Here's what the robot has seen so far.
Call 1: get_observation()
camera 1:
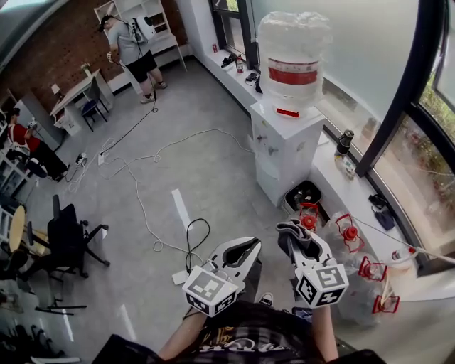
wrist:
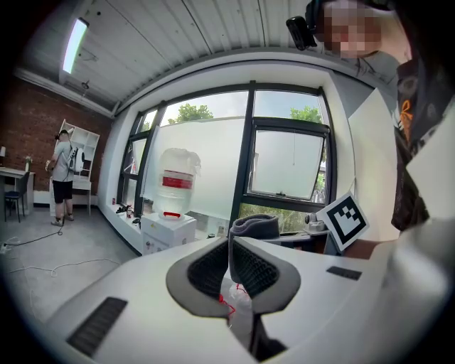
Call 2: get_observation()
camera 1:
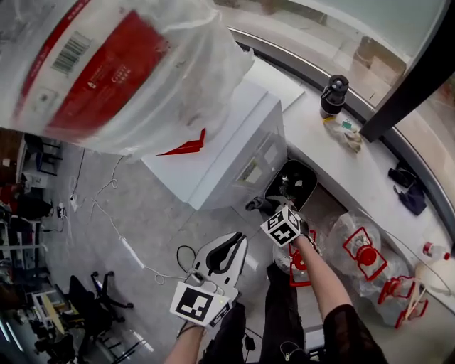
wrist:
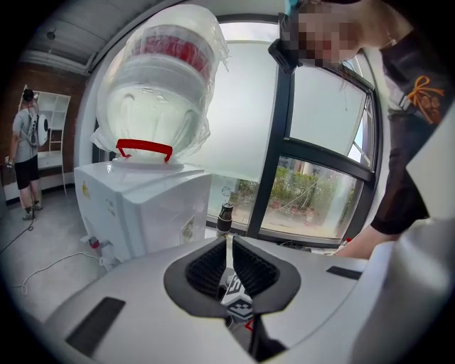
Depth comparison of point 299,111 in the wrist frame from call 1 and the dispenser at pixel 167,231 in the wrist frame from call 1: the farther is point 299,111 in the wrist frame from call 1.
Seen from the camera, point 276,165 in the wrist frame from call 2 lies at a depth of 59 cm.
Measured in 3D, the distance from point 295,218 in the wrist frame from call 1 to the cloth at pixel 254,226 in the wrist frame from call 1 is 110 cm.
